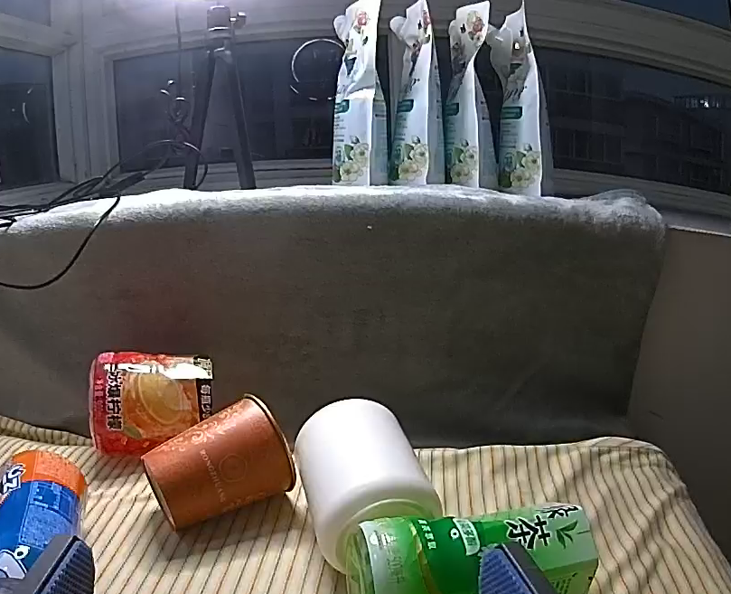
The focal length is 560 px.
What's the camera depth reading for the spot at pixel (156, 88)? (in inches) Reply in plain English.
The photo places the spot at pixel (156, 88) at a depth of 46.5 in.

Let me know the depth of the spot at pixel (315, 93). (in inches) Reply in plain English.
The spot at pixel (315, 93) appears at a camera distance of 46.7 in.

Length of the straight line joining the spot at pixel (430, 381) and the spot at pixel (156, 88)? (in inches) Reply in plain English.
A straight line from the spot at pixel (430, 381) to the spot at pixel (156, 88) would be 41.3 in long.

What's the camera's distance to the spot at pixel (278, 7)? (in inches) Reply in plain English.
Along the camera's viewing axis, the spot at pixel (278, 7) is 42.9 in out.

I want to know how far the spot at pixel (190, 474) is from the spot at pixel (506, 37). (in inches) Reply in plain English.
The distance from the spot at pixel (190, 474) to the spot at pixel (506, 37) is 22.3 in.

